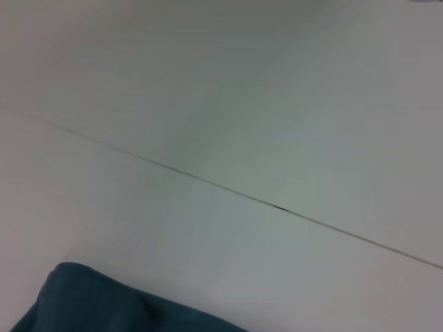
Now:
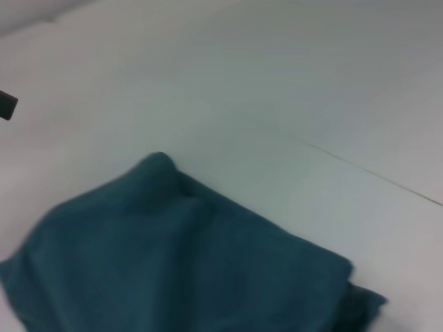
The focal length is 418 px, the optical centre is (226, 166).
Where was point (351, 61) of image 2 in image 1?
[209, 80]
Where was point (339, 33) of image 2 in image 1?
[196, 51]
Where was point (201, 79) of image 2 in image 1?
[55, 115]
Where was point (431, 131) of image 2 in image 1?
[283, 145]
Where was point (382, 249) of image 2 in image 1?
[244, 275]
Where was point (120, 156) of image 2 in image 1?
out of view
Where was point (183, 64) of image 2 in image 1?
[34, 100]
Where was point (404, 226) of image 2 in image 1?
[263, 247]
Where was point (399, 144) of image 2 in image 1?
[255, 162]
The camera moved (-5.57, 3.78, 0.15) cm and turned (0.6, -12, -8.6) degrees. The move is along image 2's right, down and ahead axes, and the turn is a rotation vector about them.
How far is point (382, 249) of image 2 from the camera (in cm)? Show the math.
Same point in image 1: (244, 275)
Lens distortion: small
Corrected for the turn = (244, 275) rotated by (-0.6, 12, 8.6) degrees = (316, 291)
Shift in x = 316 - 382 = -66 px
Pixels from centre = 316 - 226 = 90 px
Depth = (focal length * move right - pixels from centre * move ahead) / shift = (418 * (-5.57) - 90 * 0.15) / (-66) = (-2328.26 - 13.5) / (-66) = -2341.76 / (-66) = 35.5 cm
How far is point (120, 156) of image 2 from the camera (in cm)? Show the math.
Same point in image 1: out of view, so can't triangulate
Depth by eye ~ 47.3 cm
